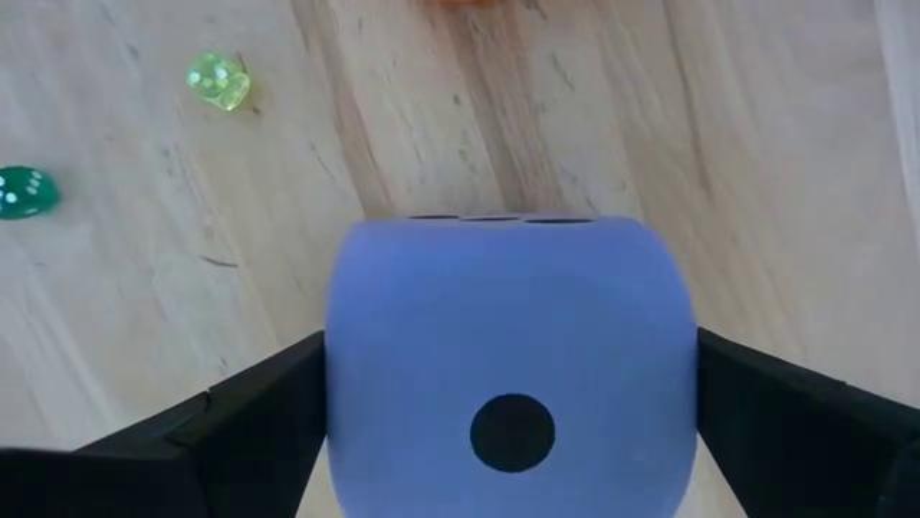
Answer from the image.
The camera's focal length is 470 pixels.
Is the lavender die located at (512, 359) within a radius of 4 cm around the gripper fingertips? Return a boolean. true
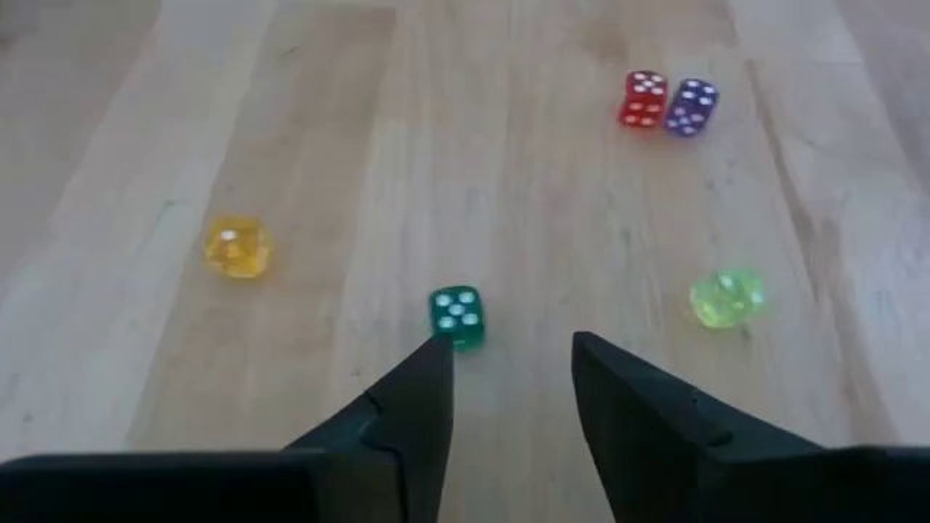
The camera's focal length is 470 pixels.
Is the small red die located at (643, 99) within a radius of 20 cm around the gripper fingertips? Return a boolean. true
